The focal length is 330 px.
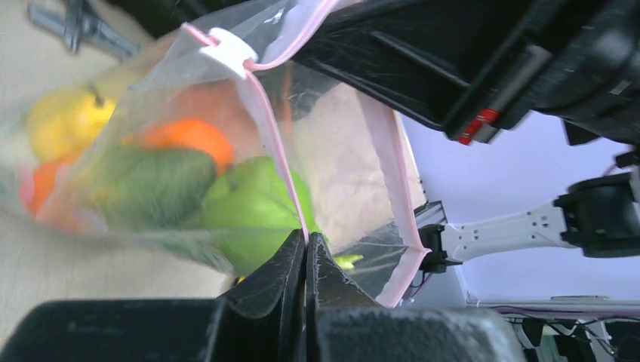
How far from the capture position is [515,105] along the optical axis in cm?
13.7

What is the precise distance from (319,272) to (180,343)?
6.4 cm

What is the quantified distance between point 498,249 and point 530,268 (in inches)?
15.59

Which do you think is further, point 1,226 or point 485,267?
point 485,267

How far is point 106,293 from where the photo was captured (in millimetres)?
342

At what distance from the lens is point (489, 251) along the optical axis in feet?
1.71

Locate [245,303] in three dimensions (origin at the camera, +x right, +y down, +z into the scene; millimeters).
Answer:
(-17, 26, 70)

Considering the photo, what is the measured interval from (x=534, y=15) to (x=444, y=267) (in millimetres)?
543

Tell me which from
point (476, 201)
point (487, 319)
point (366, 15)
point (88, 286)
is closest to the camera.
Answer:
point (487, 319)

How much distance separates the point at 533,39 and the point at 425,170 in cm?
83.3

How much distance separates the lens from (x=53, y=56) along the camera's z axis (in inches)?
14.09

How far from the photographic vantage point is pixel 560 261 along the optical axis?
2.488 feet

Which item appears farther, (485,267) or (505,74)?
(485,267)

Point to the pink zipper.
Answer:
(272, 143)

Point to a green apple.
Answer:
(256, 207)

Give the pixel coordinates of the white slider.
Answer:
(229, 51)

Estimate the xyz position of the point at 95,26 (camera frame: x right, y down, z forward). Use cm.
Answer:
(-27.5, -18.8, 38.6)

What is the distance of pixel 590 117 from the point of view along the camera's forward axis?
0.17 m

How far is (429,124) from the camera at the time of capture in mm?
153

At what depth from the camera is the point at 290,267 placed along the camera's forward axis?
0.10m

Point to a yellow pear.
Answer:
(68, 113)
